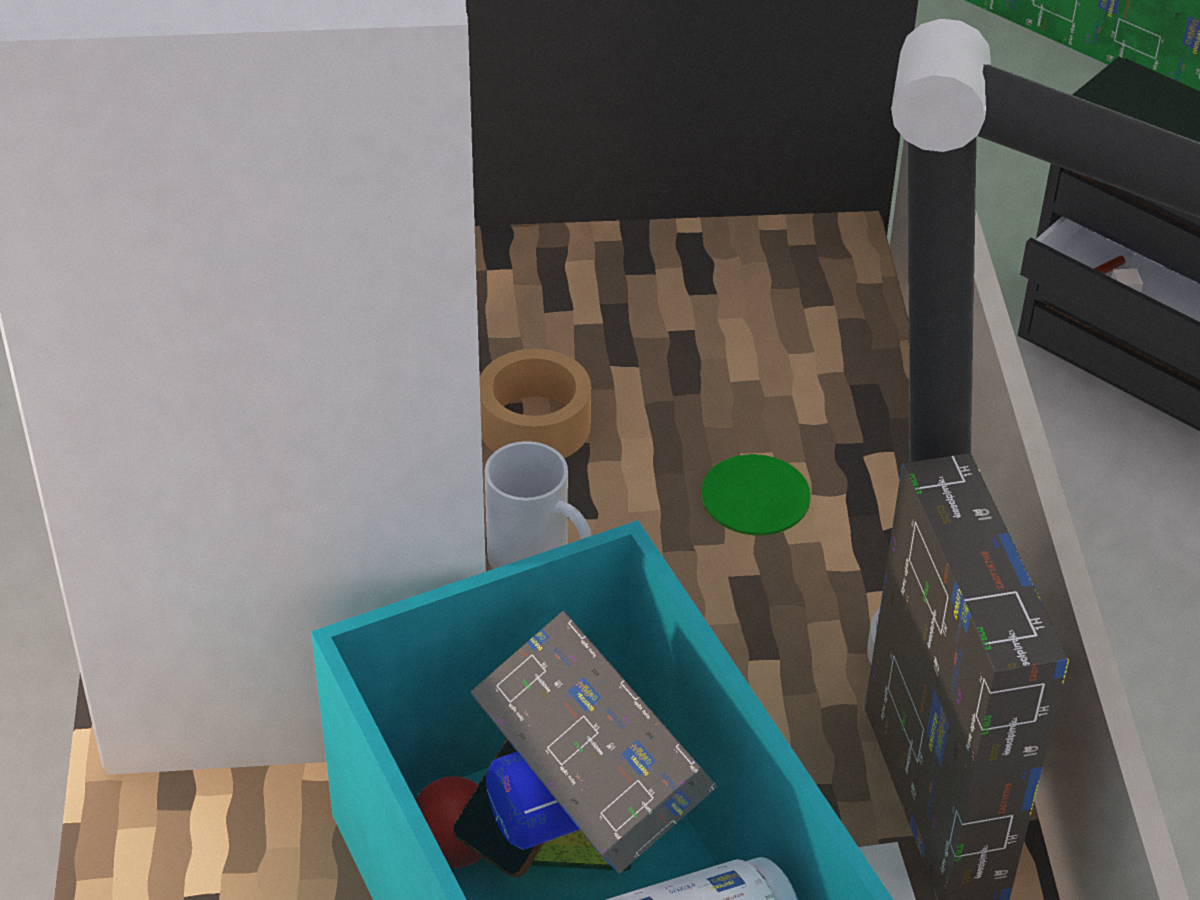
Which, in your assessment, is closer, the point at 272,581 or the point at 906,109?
the point at 906,109

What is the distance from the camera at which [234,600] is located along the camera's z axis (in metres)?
1.65

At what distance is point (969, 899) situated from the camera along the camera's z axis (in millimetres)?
1696

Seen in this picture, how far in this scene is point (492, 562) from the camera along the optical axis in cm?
194.1

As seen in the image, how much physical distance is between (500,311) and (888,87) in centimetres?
43.7

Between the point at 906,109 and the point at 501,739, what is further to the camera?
the point at 501,739

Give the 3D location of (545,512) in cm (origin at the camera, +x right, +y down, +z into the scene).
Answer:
(-4.6, 5.2, 187.9)

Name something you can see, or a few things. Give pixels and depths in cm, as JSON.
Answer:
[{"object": "box", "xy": [592, 742], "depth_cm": 155.8}, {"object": "mug", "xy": [527, 503], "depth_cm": 186.6}]

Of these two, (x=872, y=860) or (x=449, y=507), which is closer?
(x=449, y=507)

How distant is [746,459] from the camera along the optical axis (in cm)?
204.0

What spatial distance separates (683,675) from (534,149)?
2.402 feet

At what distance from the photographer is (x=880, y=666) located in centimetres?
177.6

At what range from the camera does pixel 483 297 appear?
220.0 centimetres

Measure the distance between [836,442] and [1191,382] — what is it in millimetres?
1405

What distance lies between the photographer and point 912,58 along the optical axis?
1.47 meters

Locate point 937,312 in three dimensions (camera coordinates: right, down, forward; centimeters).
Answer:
(23.9, -9.7, 159.1)

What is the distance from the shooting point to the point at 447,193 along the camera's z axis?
140.5cm

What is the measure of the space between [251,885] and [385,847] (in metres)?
0.17
